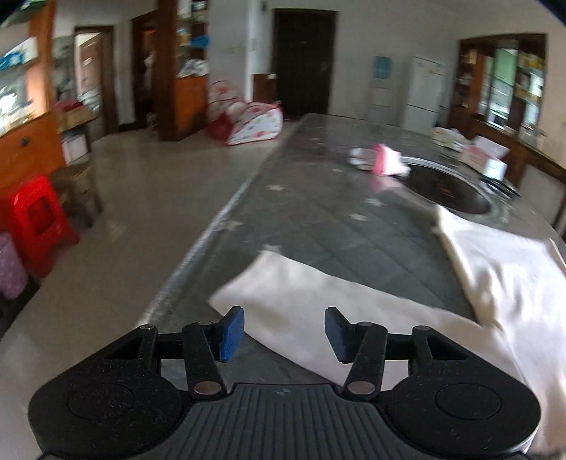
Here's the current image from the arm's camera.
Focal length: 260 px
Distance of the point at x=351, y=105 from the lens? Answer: about 3.75 meters
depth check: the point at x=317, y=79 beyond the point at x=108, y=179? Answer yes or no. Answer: yes
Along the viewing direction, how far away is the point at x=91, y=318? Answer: about 0.92 meters
